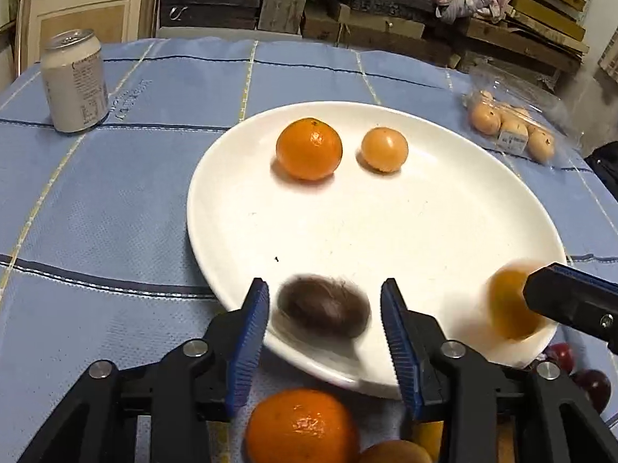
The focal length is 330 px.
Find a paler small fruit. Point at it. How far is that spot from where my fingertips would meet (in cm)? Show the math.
Where the fingertips would meet: pixel (325, 288), depth ~ 13.1 cm
Paler small fruit: pixel (384, 149), depth ~ 25.8 cm
Ahead = object depth - fingertip depth = 25.8 - 13.1 = 12.7 cm
Right of the fingertips ~ 4.7 cm
Down from the fingertips ~ -7.8 cm
Total distance = sqrt(ahead**2 + right**2 + down**2) = sqrt(12.7**2 + 4.7**2 + (-7.8)**2) = 15.6 cm
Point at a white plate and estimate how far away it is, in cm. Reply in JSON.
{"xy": [431, 224], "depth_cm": 23.9}
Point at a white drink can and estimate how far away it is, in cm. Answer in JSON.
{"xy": [74, 81], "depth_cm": 21.0}
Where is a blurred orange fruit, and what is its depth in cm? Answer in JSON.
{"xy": [511, 304], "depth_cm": 12.4}
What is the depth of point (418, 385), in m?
0.07
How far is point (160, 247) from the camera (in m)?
0.19
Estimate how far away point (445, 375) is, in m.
0.07
